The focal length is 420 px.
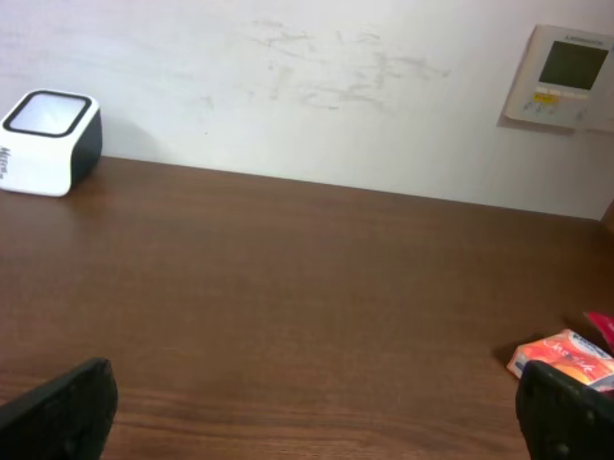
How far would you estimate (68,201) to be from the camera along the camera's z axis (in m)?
0.48

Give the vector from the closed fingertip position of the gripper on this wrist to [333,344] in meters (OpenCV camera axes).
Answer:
(0.020, 0.061, 0.253)

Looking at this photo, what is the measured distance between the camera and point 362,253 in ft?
1.59

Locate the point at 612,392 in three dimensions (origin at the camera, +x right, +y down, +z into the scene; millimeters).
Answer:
(258, 138, 343)

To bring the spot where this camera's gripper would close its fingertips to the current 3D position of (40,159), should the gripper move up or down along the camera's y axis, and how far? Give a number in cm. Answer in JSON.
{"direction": "up", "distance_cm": 11.3}

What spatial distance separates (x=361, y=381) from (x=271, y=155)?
0.39 metres

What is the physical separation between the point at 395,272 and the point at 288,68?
308mm

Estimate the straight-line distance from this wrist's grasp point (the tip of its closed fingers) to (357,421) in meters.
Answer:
0.22

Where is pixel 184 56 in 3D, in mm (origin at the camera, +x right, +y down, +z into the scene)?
(-160, -227, 544)

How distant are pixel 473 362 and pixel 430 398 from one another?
66 millimetres

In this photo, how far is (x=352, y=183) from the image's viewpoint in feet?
2.10

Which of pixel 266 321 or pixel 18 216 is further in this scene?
pixel 18 216

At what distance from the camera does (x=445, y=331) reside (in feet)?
1.26

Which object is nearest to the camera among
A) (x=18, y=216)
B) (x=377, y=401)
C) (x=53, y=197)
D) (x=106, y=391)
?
(x=106, y=391)

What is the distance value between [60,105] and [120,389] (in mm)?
386

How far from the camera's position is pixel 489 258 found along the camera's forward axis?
521 millimetres

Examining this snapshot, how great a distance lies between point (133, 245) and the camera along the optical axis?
0.42 metres

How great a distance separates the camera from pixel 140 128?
587 millimetres

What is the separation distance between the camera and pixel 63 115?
49.6 centimetres

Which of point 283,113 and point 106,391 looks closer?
point 106,391

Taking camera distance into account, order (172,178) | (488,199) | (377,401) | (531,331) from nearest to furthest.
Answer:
(377,401) < (531,331) < (172,178) < (488,199)

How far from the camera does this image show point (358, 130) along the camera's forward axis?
23.72 inches

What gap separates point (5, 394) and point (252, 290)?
19.6 centimetres

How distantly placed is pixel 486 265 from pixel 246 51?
41.2cm

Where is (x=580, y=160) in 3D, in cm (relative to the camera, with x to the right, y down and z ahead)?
(43.0, -11.0, 64.0)

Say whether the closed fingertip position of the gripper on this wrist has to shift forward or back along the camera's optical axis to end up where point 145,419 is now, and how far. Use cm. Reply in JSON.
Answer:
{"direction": "forward", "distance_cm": 17.0}

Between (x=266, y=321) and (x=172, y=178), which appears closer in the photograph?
(x=266, y=321)
